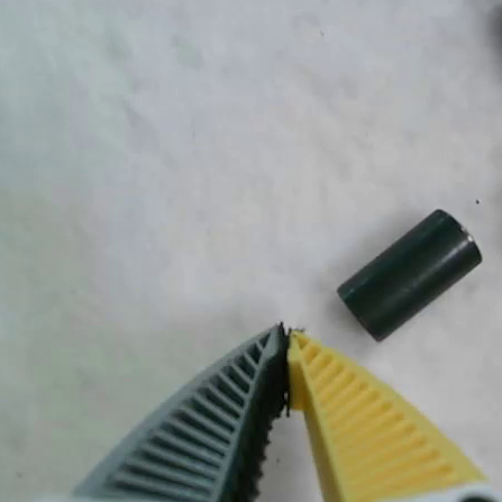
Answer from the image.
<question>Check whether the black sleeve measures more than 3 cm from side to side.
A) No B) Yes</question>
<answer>A)</answer>
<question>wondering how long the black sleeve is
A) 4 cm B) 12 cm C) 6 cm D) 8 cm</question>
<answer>A)</answer>
